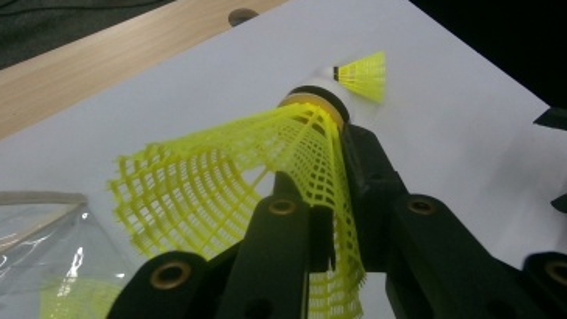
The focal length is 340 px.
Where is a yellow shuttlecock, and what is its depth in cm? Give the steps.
Pixel: (361, 75)
Edge pixels: (334, 77), (384, 77)
Span in pixels = 384 - 334 = 50 px
Physical span ≈ 6.0 cm
Distance from the camera = focal length × physical span / span in pixels = 340 × 6.0 / 50 = 40.8 cm
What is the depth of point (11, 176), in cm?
31.0
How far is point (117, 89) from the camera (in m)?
0.376
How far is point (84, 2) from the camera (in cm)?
130.7
